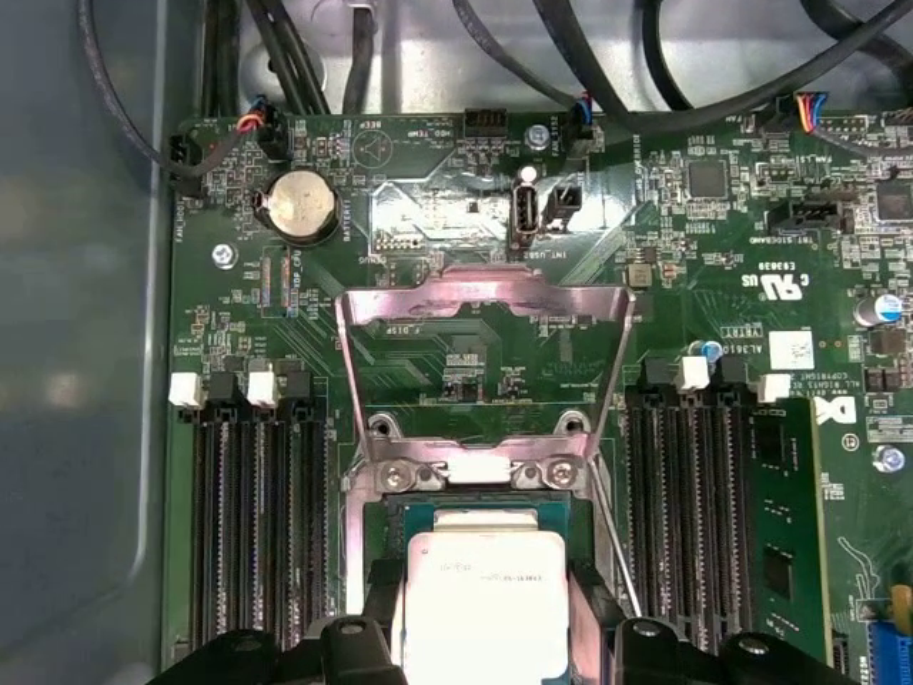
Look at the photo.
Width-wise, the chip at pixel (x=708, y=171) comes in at 0.5 inches.
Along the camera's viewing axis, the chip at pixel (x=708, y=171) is 6.8 inches out.
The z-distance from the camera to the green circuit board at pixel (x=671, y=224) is 6.7 inches.
